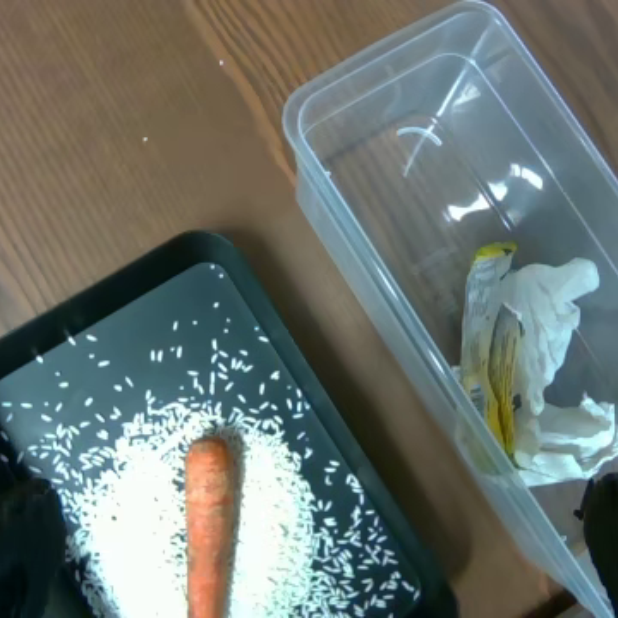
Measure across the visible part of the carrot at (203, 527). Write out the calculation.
Physical span ≈ 2.5 cm
Edge pixels: (187, 527), (232, 527)
Apparent span = 232 - 187 = 45 px
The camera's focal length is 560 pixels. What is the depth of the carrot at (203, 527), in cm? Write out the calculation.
Distance from the camera = focal length × physical span / apparent span = 560 × 2.5 / 45 = 31.1 cm
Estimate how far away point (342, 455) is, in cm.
34.3
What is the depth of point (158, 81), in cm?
36.2
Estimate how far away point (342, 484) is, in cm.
34.1
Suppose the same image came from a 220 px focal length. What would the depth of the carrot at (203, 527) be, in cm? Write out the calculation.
Distance from the camera = focal length × physical span / apparent span = 220 × 2.5 / 45 = 12.2 cm
